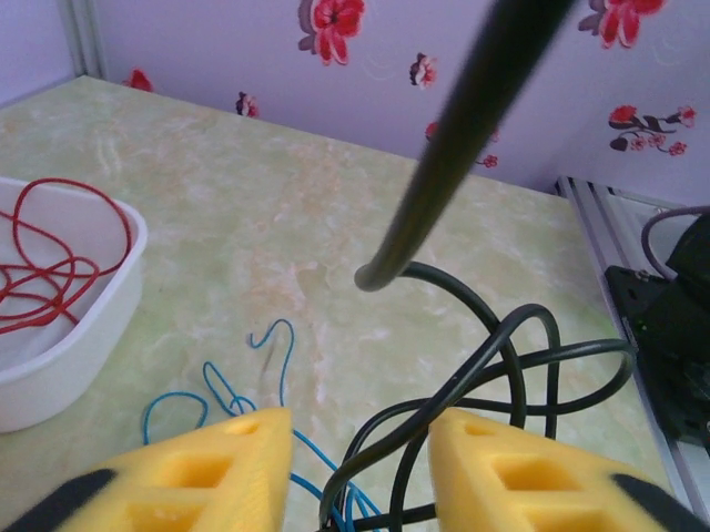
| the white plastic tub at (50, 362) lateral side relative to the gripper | left |
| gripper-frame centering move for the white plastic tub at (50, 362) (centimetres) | 15.4 left and 7.4 down |
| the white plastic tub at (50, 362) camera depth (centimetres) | 21.4 |
